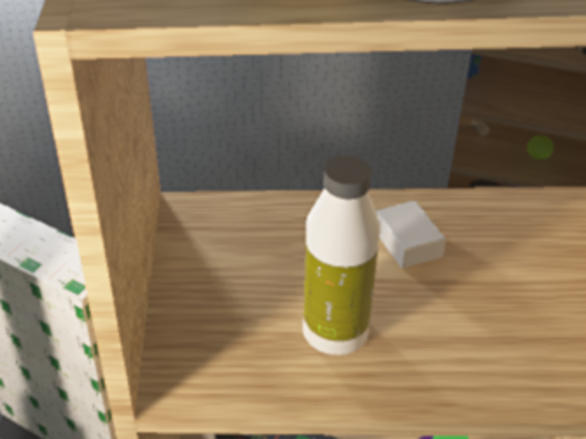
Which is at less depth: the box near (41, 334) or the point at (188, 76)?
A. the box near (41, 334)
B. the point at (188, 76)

A

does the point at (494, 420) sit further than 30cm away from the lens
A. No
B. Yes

B

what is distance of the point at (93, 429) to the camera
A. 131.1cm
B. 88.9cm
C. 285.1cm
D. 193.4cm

B

